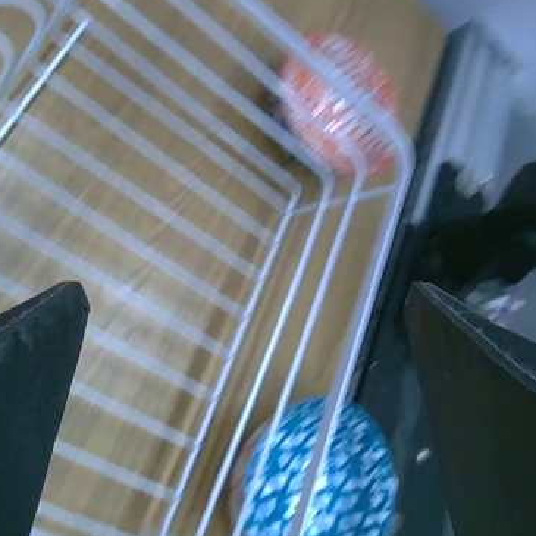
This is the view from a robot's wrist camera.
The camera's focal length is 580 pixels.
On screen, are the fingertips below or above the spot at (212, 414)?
Above
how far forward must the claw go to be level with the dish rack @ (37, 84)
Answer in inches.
8.8 inches
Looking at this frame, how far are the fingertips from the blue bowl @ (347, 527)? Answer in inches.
11.2 inches
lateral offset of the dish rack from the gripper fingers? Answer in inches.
Left: 5.6 inches
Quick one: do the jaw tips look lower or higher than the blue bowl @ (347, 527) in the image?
Higher
